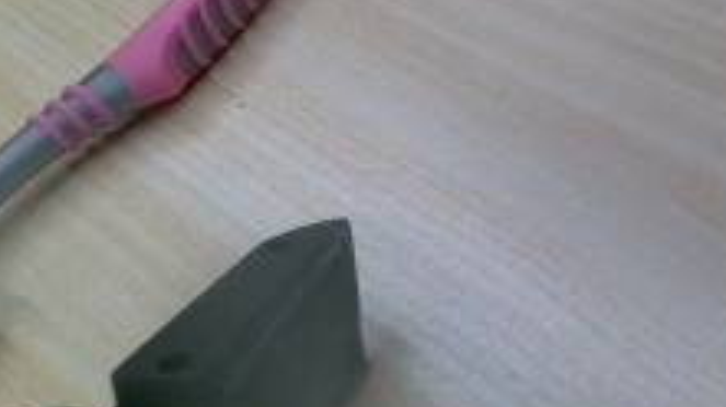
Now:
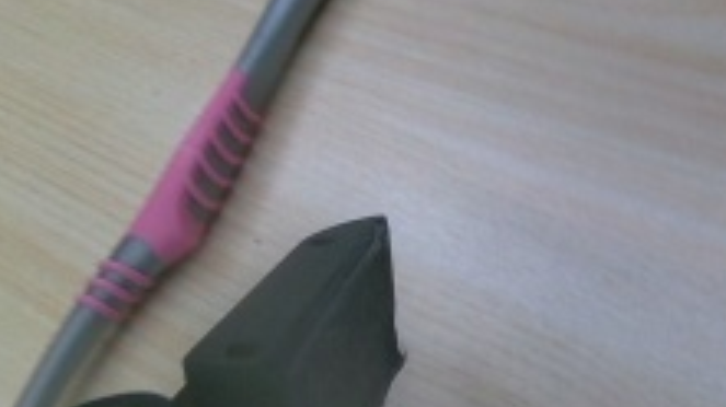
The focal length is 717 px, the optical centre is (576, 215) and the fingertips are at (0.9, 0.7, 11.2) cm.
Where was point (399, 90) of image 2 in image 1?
out of view
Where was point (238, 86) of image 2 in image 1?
out of view
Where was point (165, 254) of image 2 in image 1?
[140, 95]
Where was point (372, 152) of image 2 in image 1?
[383, 41]
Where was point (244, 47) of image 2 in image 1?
out of view
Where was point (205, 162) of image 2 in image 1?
[205, 11]
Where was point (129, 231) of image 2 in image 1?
[106, 60]
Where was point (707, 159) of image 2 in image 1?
out of view
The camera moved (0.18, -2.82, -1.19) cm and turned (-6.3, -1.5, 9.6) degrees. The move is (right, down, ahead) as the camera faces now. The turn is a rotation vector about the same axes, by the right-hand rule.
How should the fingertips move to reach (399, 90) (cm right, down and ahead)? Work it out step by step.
In image 1: out of view, so can't triangulate
Depth ≈ 14.7 cm
Right of the camera = (x - centre x) * depth / focal length = (399 - 576) * 14.7 / 717 = -3.6 cm
Down from the camera = (y - centre y) * depth / focal length = (90 - 215) * 14.7 / 717 = -2.6 cm
Offset = (right, down, depth) - fingertips = (-3.6, -2.6, 14.7) - (0.9, 0.7, 11.2) = (-4.5, -3.3, 3.5) cm
Is that point where the fingertips would close? no
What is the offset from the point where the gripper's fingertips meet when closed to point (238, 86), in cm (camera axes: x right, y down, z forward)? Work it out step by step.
In image 1: out of view, so can't triangulate
Depth ≈ 13.9 cm
Right of the camera = (x - centre x) * depth / focal length = (238 - 576) * 13.9 / 717 = -6.6 cm
Down from the camera = (y - centre y) * depth / focal length = (86 - 215) * 13.9 / 717 = -2.5 cm
Offset = (right, down, depth) - fingertips = (-6.6, -2.5, 13.9) - (0.9, 0.7, 11.2) = (-7.5, -3.2, 2.7) cm
Is that point where the fingertips would close? no
